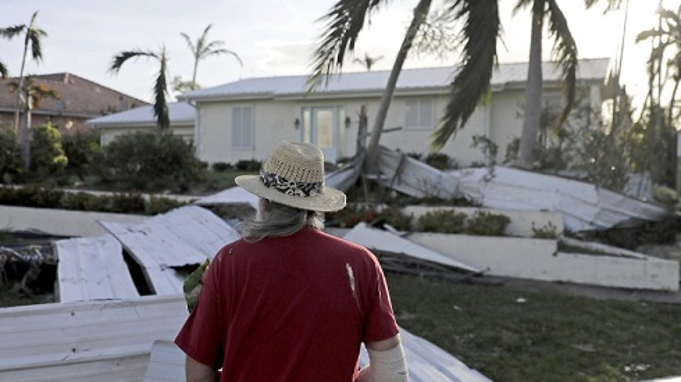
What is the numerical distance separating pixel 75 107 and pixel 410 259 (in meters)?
36.2

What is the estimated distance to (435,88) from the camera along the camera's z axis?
20.1m

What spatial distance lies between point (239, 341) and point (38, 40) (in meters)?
22.4

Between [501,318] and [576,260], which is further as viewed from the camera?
[576,260]

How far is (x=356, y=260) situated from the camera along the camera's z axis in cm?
215

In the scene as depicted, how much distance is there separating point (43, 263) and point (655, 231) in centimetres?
909

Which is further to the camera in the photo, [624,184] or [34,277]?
[624,184]

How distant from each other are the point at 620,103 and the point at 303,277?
48.1 feet

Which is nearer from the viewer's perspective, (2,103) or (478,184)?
(478,184)

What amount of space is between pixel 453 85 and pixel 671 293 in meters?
4.14

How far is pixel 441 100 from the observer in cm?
2025

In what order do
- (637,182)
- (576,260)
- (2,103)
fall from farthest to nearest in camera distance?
(2,103)
(637,182)
(576,260)

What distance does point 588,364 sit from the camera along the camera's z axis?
5962 millimetres

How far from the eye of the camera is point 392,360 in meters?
2.24

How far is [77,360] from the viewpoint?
391cm

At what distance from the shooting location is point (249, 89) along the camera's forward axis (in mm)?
23067

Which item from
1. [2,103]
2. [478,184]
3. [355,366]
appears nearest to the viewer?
[355,366]

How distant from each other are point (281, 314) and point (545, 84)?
18041 millimetres

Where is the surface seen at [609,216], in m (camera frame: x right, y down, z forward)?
(4.14, 0.38, 11.54)

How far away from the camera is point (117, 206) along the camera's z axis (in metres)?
13.2

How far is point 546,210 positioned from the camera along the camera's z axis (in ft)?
35.8

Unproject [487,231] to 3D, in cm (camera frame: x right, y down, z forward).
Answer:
(202, 55, 1028)

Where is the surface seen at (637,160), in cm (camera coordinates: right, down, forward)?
(592, -62, 1495)
